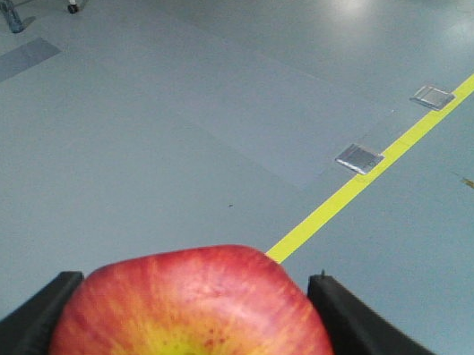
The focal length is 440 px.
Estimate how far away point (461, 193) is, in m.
1.374
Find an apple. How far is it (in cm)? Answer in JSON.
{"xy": [202, 334], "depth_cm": 8.6}
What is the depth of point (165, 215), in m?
1.463
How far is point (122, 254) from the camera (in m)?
1.372
